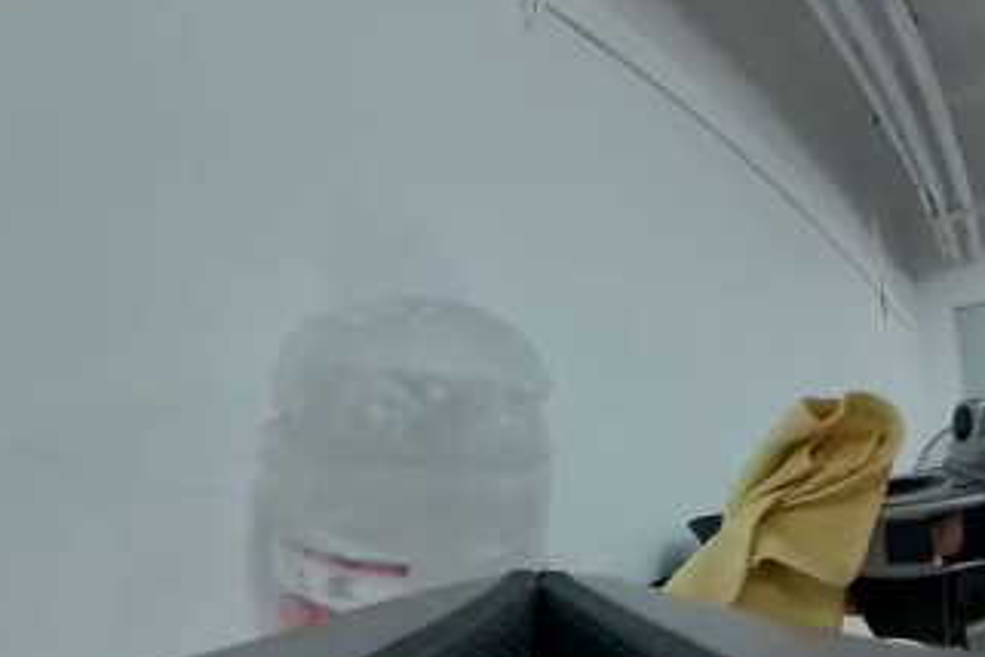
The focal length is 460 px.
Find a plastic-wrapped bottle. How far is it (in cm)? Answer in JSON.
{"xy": [406, 468], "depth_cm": 31.5}
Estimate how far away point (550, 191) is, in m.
0.755
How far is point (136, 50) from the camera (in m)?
0.398
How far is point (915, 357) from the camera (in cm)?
262.9
